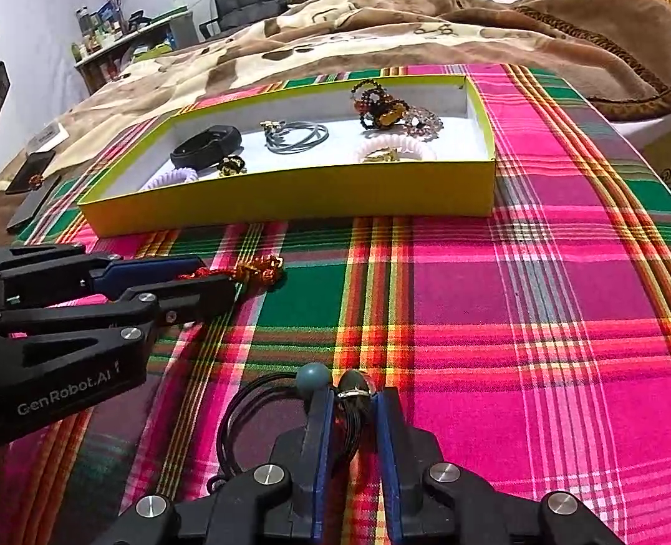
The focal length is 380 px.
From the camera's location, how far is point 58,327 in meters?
0.103

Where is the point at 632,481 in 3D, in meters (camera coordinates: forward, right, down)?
(0.084, 0.098, 0.067)

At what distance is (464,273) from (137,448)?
0.160 m

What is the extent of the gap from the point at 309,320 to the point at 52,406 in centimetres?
10.8

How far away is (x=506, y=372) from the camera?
0.416ft

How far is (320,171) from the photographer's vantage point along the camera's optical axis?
0.616 ft

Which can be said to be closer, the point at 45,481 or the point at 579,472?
the point at 579,472

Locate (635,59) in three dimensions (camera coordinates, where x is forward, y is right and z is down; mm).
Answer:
(489, 575, -437)

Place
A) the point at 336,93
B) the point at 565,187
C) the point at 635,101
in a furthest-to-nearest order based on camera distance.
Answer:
the point at 635,101 > the point at 336,93 > the point at 565,187

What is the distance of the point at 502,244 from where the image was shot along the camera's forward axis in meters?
0.173

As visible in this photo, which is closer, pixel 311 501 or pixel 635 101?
pixel 311 501

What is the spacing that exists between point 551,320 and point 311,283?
4.24 inches

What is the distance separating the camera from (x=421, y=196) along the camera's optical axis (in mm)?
188

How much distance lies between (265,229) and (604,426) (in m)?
0.192

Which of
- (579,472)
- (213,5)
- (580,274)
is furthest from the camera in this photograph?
(213,5)

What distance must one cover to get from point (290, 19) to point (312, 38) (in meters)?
0.368

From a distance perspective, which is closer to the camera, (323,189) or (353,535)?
(353,535)

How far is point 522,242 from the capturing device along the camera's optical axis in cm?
17.1

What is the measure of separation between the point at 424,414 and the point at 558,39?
2.860 feet

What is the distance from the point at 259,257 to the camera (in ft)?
0.657

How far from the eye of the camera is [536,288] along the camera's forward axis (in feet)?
0.492

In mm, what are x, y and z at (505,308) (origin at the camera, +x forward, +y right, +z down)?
(147, 70, 14)

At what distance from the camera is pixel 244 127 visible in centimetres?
33.2
